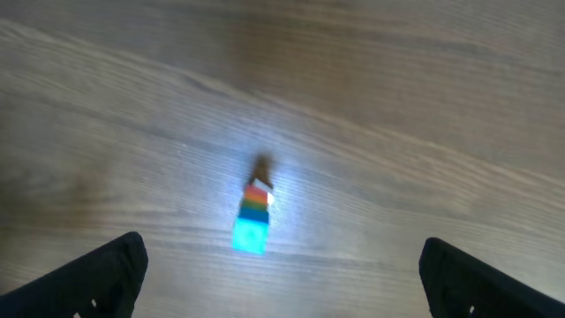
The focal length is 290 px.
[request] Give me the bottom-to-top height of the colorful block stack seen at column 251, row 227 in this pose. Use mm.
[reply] 128 mm
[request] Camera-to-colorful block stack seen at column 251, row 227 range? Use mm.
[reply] 230 mm
